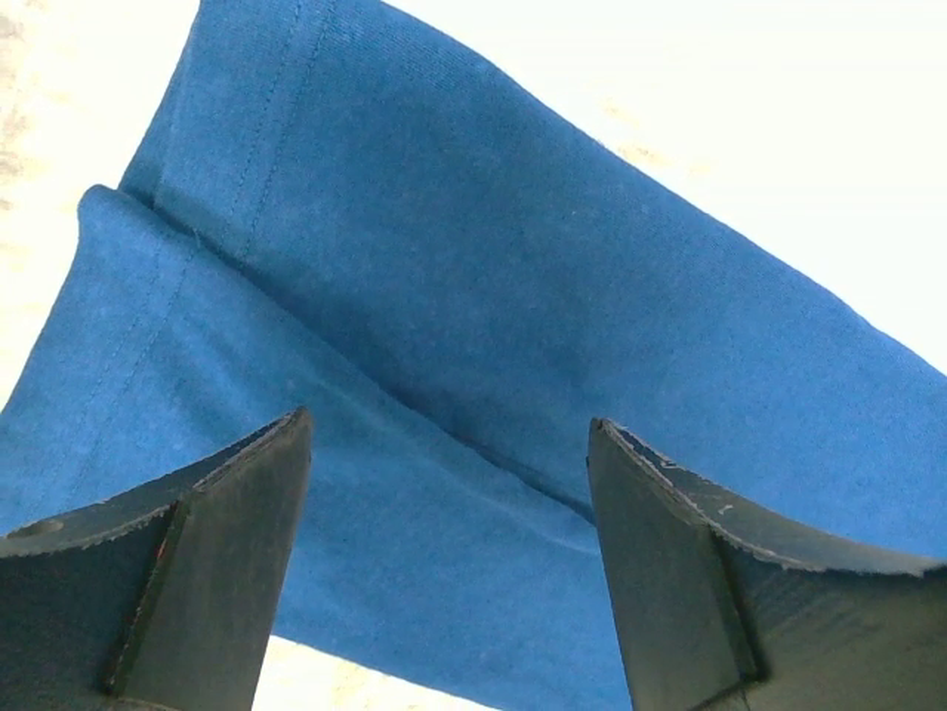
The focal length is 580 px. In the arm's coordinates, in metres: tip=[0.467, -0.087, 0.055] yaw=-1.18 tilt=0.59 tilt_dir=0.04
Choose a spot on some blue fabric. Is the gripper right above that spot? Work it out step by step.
Blue fabric: at (349, 228)
Going straight down, the gripper lands at: (427, 377)
Gap right in the image: about -0.022 m
Gap up in the image: about 0.047 m
Image right, in the arm's axes = (cos(yaw), sin(yaw)) = (cos(-1.18), sin(-1.18)) = (0.381, -0.925)
Image up, in the arm's axes = (-sin(yaw), cos(yaw)) = (0.925, 0.381)
Move = gap right * image right + gap up * image up = -0.022 * (0.381, -0.925) + 0.047 * (0.925, 0.381) = (0.035, 0.038) m
Target = tip + move = (0.467, -0.087) + (0.035, 0.038) = (0.502, -0.049) m
Distance to move = sqrt(0.035^2 + 0.038^2) = 0.052 m
Lined up (within 0.02 m)? 0.052 >= 0.02, so no
